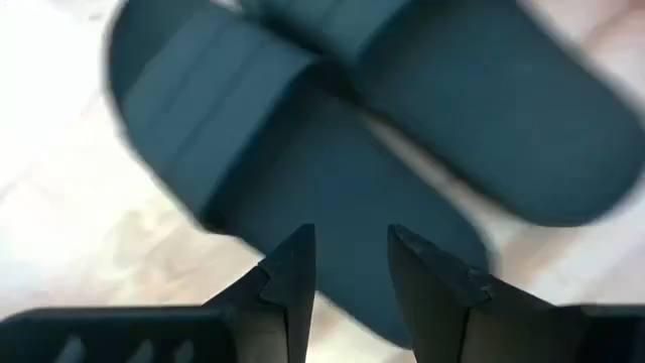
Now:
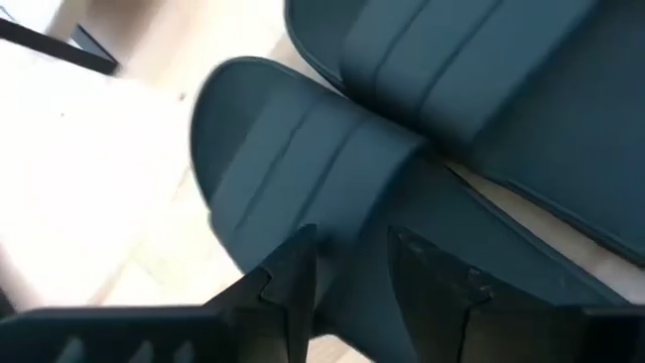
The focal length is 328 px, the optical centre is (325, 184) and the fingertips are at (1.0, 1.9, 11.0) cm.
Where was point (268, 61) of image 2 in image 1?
out of view
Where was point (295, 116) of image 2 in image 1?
[208, 37]
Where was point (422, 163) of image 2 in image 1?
[319, 90]
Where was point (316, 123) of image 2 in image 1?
[228, 41]
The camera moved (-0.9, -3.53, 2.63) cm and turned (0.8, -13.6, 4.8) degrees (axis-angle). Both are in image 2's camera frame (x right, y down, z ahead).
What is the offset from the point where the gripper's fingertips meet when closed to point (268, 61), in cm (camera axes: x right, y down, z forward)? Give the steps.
In image 1: out of view, so can't triangulate
Depth: about 15.2 cm
Right of the camera = (x - centre x) * depth / focal length = (268 - 325) * 15.2 / 328 = -2.6 cm
Down from the camera = (y - centre y) * depth / focal length = (61 - 184) * 15.2 / 328 = -5.7 cm
From the fingertips = (right, down, depth) - fingertips = (-2.6, -5.7, 15.2) - (1.0, 1.9, 11.0) = (-3.6, -7.6, 4.2) cm
If I closed now, would that point be between the fingertips? no
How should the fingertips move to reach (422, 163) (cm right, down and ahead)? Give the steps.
In image 1: (319, 90)
Lens distortion: small
Corrected for the turn = (319, 90) rotated by (-0.8, 13.6, -4.8) degrees = (390, 91)
Shift in y = 91 - 163 = -72 px
Pixels from centre = 91 - 184 = -93 px
Depth = (focal length * move down - pixels from centre * move ahead) / shift = (328 * (-3.53) - (-93) * 2.63) / (-72) = (-1157.84 - (-244.59)) / (-72) = -913.25 / (-72) = 12.7 cm
Right of the camera = (x - centre x) * depth / focal length = (422 - 325) * 12.7 / 328 = 3.8 cm
Down from the camera = (y - centre y) * depth / focal length = (163 - 184) * 12.7 / 328 = -0.8 cm
From the fingertips = (right, down, depth) - fingertips = (3.8, -0.8, 12.7) - (1.0, 1.9, 11.0) = (2.8, -2.7, 1.7) cm
If I closed now, would that point be between the fingertips? no
